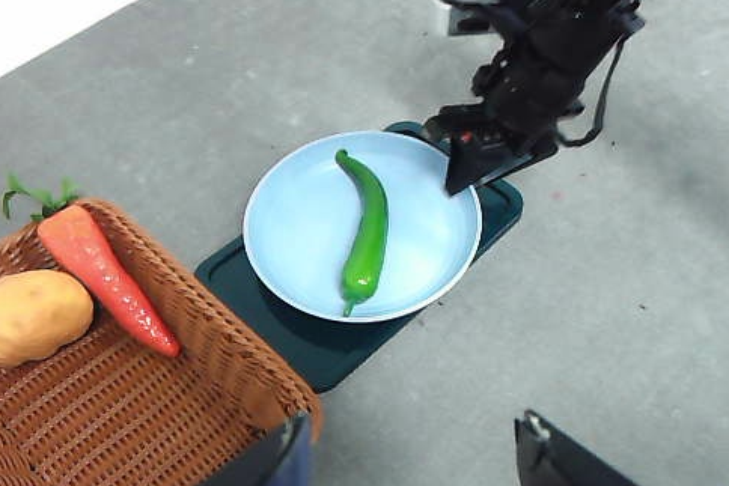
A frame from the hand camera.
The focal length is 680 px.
If this photo were flipped vertically, which side would the carrot be on, right or left?
A) right
B) left
B)
From the camera's view, a person staring at the carrot hears 'look at the glossy green elongated pepper near (365, 262)'. Which way do they turn, left or right?
A) left
B) right
B)
If the wicker basket near (64, 447) gets towed away from the middle of the image, which side goes last, left or right?
A) right
B) left
A)
